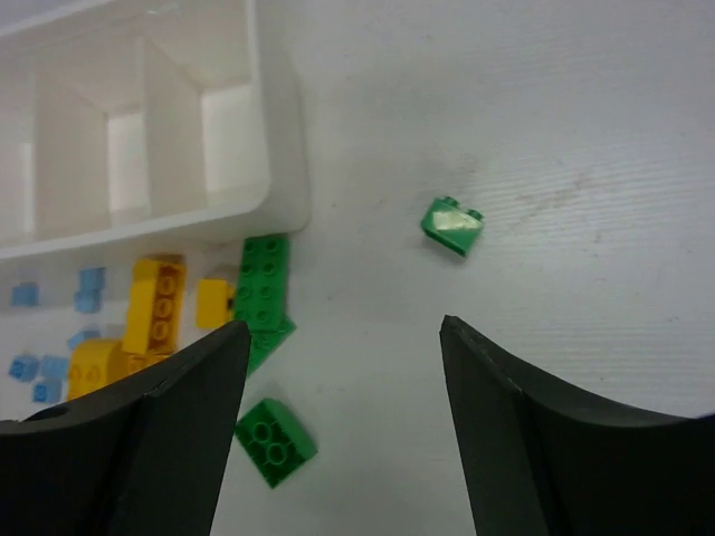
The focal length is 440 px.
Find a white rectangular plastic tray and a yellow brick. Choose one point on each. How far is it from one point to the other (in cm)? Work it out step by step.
White rectangular plastic tray: at (152, 128), depth ≈ 27.0 cm
Yellow brick: at (215, 293), depth ≈ 28.5 cm
Offset across the image ≈ 10.7 cm
Depth offset = 28.5 - 27.0 = 1.5 cm
Distance = sqrt(offset across the image^2 + depth offset^2) = sqrt(10.7^2 + 1.5^2) = 10.8 cm
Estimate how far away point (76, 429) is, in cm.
6.2
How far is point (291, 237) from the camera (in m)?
0.31
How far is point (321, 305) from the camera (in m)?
0.30
